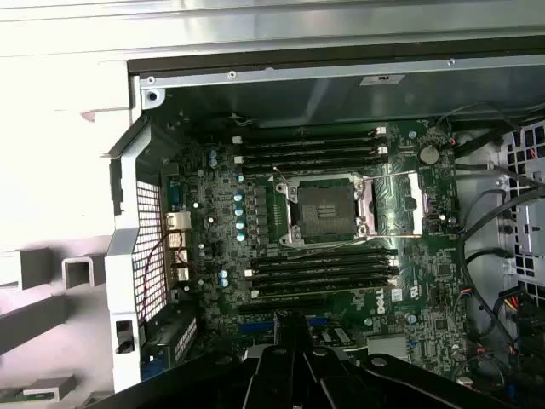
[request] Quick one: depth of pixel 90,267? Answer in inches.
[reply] 12.8 in
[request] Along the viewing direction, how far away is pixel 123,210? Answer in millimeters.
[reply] 217 mm
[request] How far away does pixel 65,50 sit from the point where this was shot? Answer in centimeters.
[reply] 20.2 cm
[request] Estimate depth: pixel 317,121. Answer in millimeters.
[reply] 346 mm
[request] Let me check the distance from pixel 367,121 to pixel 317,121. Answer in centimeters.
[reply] 5.5 cm
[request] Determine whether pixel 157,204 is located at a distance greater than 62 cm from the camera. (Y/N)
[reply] N
